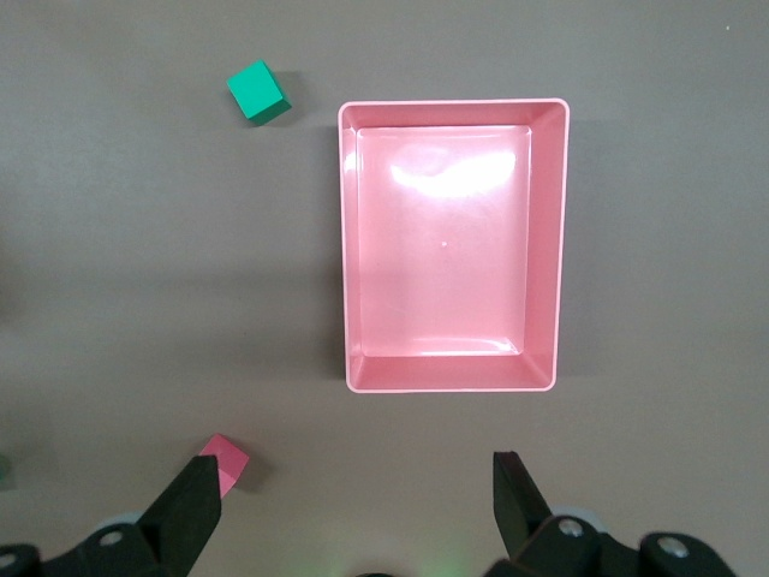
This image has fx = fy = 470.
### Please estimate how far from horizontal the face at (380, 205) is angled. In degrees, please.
1

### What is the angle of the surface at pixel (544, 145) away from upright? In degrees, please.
7

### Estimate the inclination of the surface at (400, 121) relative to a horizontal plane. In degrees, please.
81

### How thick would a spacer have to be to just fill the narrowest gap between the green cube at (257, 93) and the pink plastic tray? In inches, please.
2.8

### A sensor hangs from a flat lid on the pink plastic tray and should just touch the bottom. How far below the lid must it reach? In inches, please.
3.5

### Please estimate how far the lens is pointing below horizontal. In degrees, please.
79

